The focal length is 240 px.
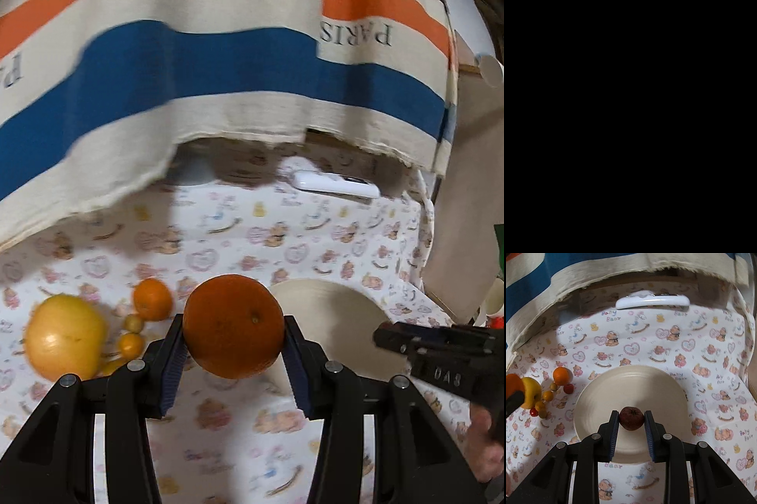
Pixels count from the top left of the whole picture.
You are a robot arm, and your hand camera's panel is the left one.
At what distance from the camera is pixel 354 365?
0.233 m

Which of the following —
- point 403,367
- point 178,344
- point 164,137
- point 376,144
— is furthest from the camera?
point 376,144

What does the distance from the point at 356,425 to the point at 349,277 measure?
1.217 feet

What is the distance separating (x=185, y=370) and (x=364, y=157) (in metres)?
0.474

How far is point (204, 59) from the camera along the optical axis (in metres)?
0.151

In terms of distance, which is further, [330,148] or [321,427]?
[330,148]

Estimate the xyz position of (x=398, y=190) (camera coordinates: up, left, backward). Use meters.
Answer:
(0.115, -0.273, -0.369)

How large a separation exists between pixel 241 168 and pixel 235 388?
283 millimetres

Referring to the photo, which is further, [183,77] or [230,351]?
[183,77]

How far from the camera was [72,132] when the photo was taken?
105mm

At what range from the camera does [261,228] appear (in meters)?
0.290

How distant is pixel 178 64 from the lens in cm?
14.0

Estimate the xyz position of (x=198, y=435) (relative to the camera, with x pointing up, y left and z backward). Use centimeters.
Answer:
(-15.7, 4.3, -15.5)

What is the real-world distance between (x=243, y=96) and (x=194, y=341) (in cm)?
18.8

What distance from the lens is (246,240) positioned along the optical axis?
294mm

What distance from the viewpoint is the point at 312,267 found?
0.360 meters

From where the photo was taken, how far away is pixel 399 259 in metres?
0.410
